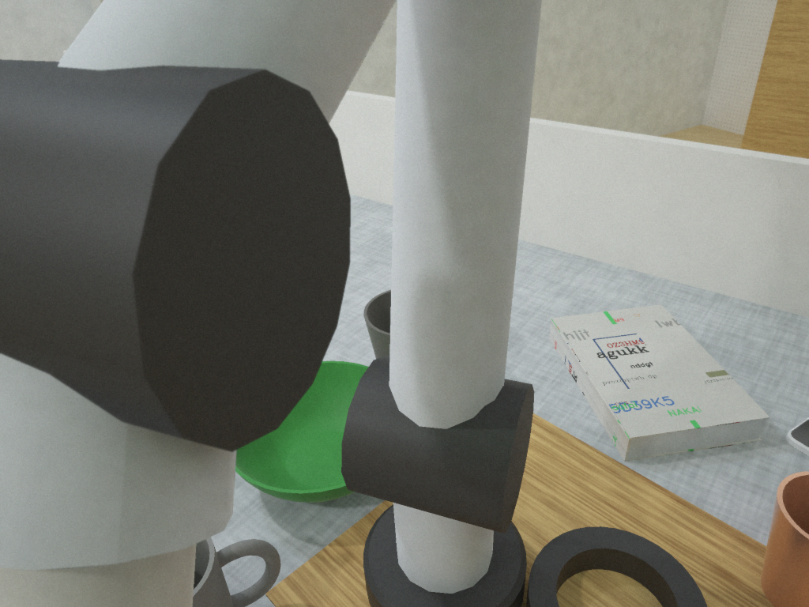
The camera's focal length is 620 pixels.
estimated 3D distance, the book at 653,383 to the spot at 652,111: 352 centimeters
straight-line distance the spot at 285,486 to the spot at 392,525: 12 centimeters
depth to the book at 653,383: 57 centimeters
the spot at 71,233 observed depth: 11 centimeters
Euclidean the spot at 792,549–the spot at 568,382: 27 centimeters
direct distance the spot at 169,549–the spot at 71,233: 7 centimeters
the spot at 792,549 or the spot at 652,111 in front: the spot at 792,549
depth of the spot at 568,382: 63 centimeters
